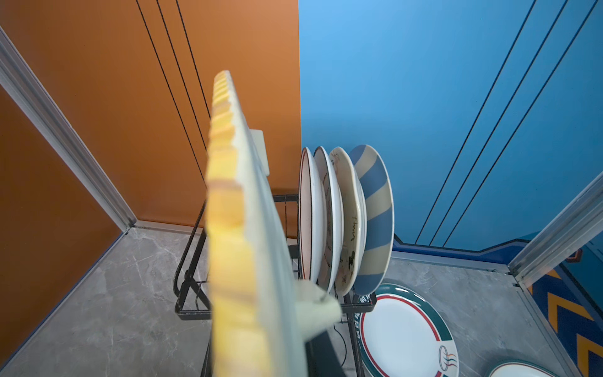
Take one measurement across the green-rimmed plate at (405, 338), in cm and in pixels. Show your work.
Actual size ≈ 18.9 cm
Opposite edges: (356, 330), (448, 330)
Apparent size = 448 − 356 = 92 px
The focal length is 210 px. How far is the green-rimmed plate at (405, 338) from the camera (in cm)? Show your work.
Depth = focal length × actual size ÷ apparent size = 210 × 18.9 ÷ 92 = 43.1 cm
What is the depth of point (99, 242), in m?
0.65
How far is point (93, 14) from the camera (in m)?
0.38
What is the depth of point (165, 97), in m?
0.46
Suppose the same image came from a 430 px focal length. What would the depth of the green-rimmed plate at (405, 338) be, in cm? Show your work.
Depth = focal length × actual size ÷ apparent size = 430 × 18.9 ÷ 92 = 88.3 cm
